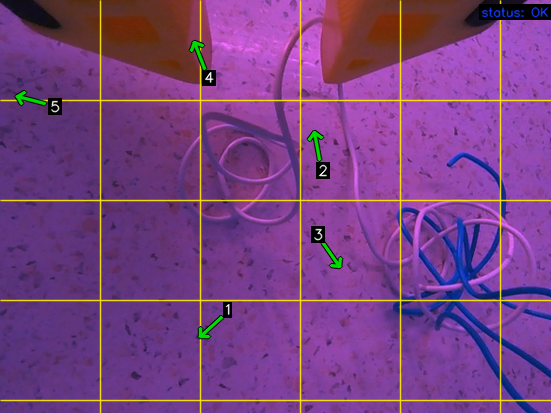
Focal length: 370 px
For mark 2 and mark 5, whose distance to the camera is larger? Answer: mark 2
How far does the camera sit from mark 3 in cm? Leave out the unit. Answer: 13.2
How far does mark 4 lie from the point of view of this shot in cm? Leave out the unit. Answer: 8.0
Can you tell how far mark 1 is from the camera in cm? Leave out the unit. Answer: 11.3
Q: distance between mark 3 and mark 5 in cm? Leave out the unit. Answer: 11.3
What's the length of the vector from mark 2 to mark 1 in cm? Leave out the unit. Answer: 7.9
